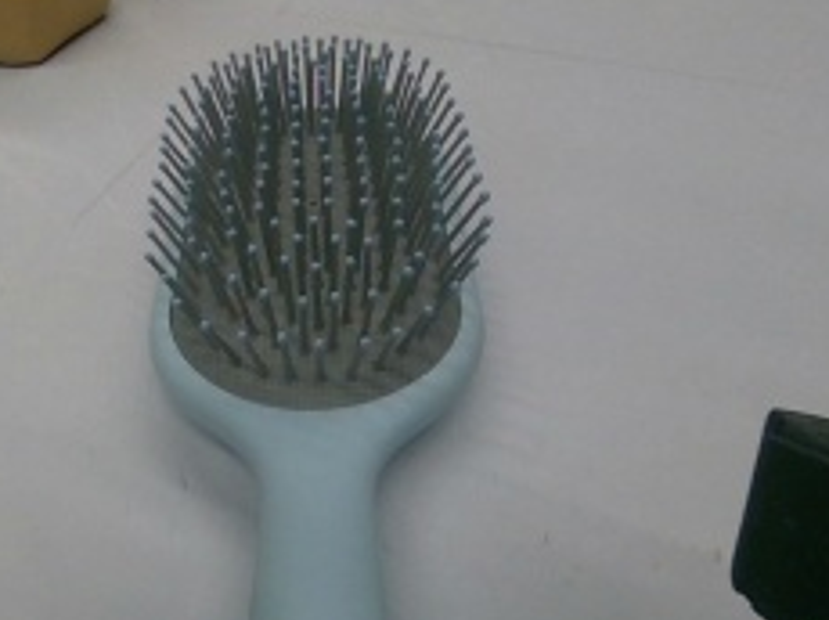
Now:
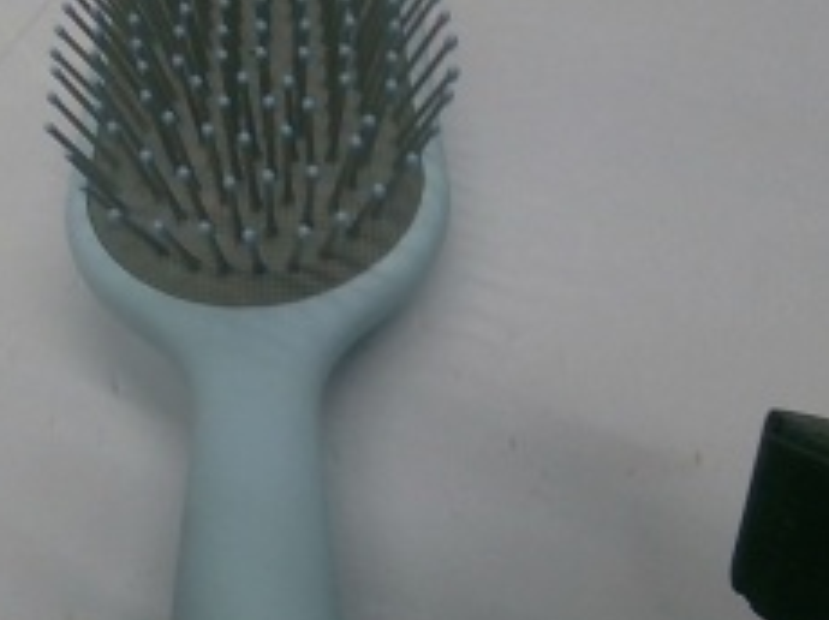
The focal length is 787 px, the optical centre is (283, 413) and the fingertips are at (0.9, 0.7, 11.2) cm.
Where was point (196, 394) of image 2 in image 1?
[263, 484]
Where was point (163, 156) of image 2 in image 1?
[242, 281]
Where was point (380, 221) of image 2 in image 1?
[425, 341]
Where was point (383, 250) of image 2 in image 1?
[429, 365]
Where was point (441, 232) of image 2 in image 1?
[477, 353]
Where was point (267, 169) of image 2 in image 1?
[333, 292]
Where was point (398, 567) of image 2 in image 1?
out of view
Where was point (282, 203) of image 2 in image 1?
[343, 323]
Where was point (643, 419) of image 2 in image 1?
[665, 519]
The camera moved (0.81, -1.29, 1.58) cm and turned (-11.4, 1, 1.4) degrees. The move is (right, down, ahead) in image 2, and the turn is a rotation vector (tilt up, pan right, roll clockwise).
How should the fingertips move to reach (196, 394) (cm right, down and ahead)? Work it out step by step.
In image 1: (263, 484)
Lens distortion: small
Corrected for the turn = (263, 484) rotated by (11.4, -1, -1.4) degrees = (249, 328)
Disparity in y = 328 - 394 = -66 px
Pixels from centre = 328 - 413 = -85 px
Depth = (focal length * move down - pixels from centre * move ahead) / disparity = (787 * (-1.29) - (-85) * 1.58) / (-66) = (-1015.23 - (-134.3)) / (-66) = -880.93 / (-66) = 13.3 cm
Right of the camera = (x - centre x) * depth / focal length = (196 - 283) * 13.3 / 787 = -1.5 cm
Down from the camera = (y - centre y) * depth / focal length = (394 - 413) * 13.3 / 787 = -0.3 cm
Offset = (right, down, depth) - fingertips = (-1.5, -0.3, 13.3) - (0.9, 0.7, 11.2) = (-2.4, -1.0, 2.1) cm
Is that point where the fingertips would close? no
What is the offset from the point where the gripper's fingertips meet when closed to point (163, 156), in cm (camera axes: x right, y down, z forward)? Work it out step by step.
In image 1: (242, 281)
Lens distortion: small
Corrected for the turn = (242, 281) rotated by (11.4, -1, -1.4) degrees = (220, 113)
Disparity in x = 220 - 163 = 57 px
Pixels from centre = 220 - 283 = -63 px
Depth = (focal length * move right - pixels from centre * move ahead) / disparity = (787 * 0.81 - (-63) * 1.58) / 57 = (637.47 - (-99.54)) / 57 = 737.01 / 57 = 12.9 cm
Right of the camera = (x - centre x) * depth / focal length = (163 - 283) * 12.9 / 787 = -2.0 cm
Down from the camera = (y - centre y) * depth / focal length = (156 - 413) * 12.9 / 787 = -4.2 cm
Offset = (right, down, depth) - fingertips = (-2.0, -4.2, 12.9) - (0.9, 0.7, 11.2) = (-2.9, -4.9, 1.7) cm
Is that point where the fingertips would close? no
